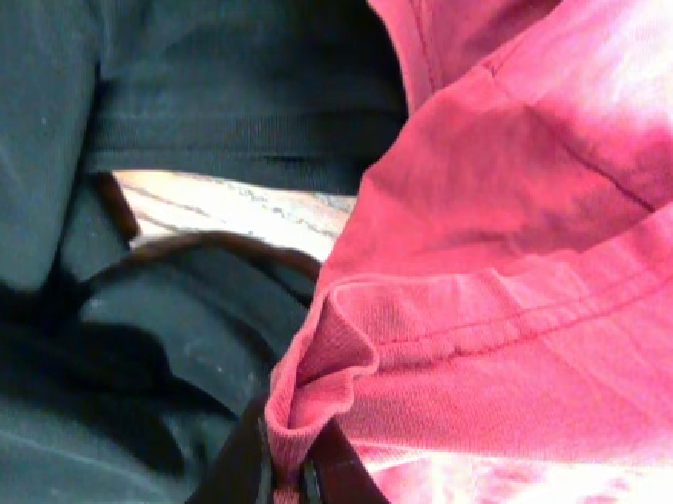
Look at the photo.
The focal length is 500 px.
[INFO] true distance the spot at pixel (325, 5) to the spot at pixel (517, 256): 0.098 m.
[INFO] additional distance the spot at pixel (91, 284) beyond the spot at pixel (517, 256): 0.027 m.
[INFO] the spot at pixel (82, 153) camera depth: 0.167 m.
[INFO] the spot at pixel (474, 106) distance from viewpoint: 0.158 m.
